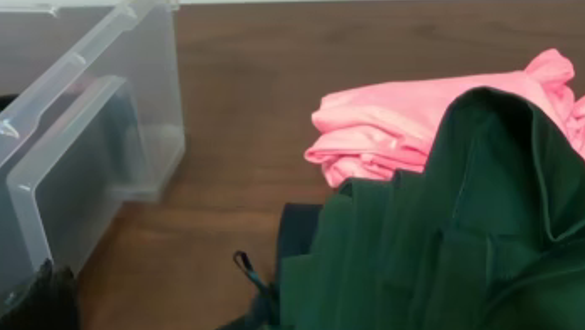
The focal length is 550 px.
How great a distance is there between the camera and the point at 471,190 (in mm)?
194

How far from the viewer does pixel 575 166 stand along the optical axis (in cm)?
19.1

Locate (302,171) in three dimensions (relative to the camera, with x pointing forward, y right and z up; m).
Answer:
(0.371, 0.008, -0.004)

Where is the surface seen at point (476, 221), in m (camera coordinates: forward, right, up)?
(0.193, 0.067, -0.020)

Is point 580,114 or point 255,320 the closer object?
point 255,320

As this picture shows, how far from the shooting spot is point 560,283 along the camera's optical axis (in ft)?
0.615

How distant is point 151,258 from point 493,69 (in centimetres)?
31.6

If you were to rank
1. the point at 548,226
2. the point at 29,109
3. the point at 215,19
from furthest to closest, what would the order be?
the point at 215,19, the point at 29,109, the point at 548,226

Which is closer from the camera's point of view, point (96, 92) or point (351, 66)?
point (96, 92)

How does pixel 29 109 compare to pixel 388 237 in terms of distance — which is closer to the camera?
pixel 388 237

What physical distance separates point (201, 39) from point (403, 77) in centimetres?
20.5

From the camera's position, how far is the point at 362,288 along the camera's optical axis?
19.4 centimetres

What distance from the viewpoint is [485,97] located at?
0.191m

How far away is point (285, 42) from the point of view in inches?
20.45

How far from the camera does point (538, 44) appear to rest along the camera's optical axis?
48.3cm

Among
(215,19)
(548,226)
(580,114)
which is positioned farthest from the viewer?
(215,19)

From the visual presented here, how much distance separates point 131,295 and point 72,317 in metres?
0.212

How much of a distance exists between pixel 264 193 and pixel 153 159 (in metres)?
0.076

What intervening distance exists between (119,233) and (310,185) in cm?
12.0

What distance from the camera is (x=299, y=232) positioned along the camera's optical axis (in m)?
0.314

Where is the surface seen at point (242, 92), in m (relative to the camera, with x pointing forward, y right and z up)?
(0.455, -0.040, 0.061)

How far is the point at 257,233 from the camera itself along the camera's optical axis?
1.088ft

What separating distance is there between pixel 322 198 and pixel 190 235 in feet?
0.274
